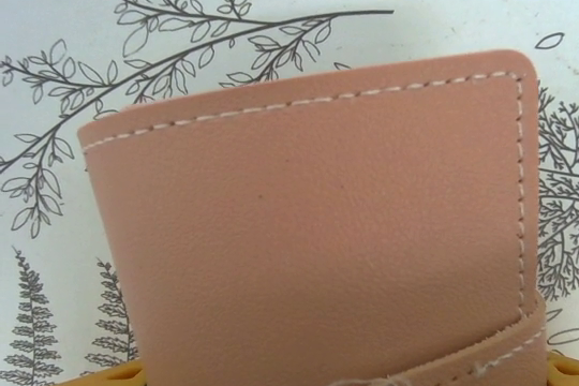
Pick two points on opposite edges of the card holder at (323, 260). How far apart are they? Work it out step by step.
Real span ≈ 6.3 cm
Opposite edges: (128, 308), (536, 257)
Apparent span = √((536 - 128)² + (308 - 257)²) = 411 px
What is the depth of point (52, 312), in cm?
9.3
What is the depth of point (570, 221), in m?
0.089
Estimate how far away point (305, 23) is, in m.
0.082
